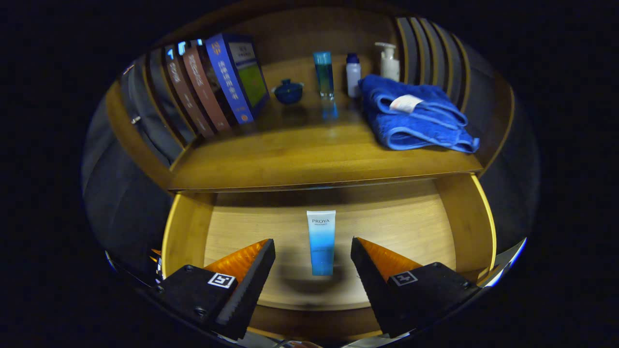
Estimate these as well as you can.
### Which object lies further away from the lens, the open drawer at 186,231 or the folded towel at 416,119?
The farther one is the open drawer.

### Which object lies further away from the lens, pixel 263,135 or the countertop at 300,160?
The farther one is pixel 263,135.

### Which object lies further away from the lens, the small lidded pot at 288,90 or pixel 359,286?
The farther one is the small lidded pot at 288,90.

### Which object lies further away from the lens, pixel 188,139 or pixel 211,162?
The farther one is pixel 188,139.

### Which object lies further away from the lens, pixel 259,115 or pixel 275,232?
The farther one is pixel 259,115.

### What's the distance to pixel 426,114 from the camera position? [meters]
About 0.143 m.

